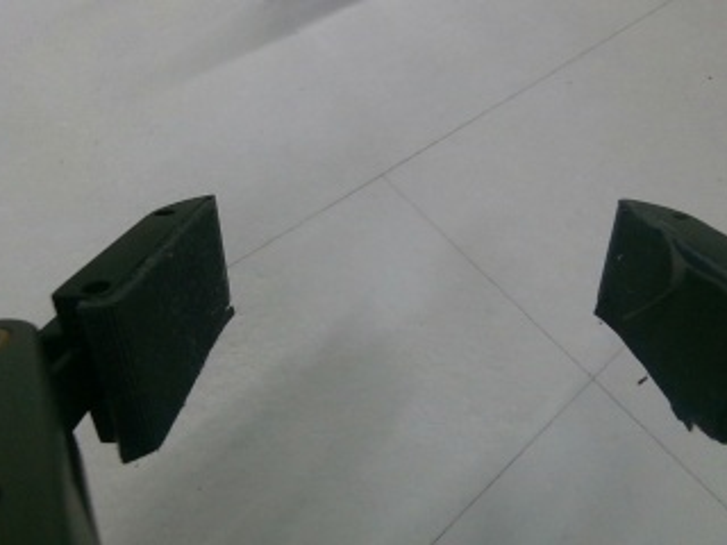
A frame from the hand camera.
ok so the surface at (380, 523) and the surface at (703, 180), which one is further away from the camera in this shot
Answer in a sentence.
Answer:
Given the surface at (380, 523) and the surface at (703, 180), the farther one from the lens is the surface at (703, 180).
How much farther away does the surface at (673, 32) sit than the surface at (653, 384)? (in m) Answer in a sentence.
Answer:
The difference in camera distance, the surface at (673, 32) minus the surface at (653, 384), is 0.08 m.
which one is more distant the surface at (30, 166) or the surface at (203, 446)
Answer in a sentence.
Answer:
Ranking the surface at (30, 166) and the surface at (203, 446) by depth, the farther comes out as the surface at (30, 166).
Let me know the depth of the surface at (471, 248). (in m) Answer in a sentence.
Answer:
The depth of the surface at (471, 248) is 0.16 m.
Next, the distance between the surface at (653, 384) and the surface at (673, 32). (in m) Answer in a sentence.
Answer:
The straight-line distance between the surface at (653, 384) and the surface at (673, 32) is 0.17 m.
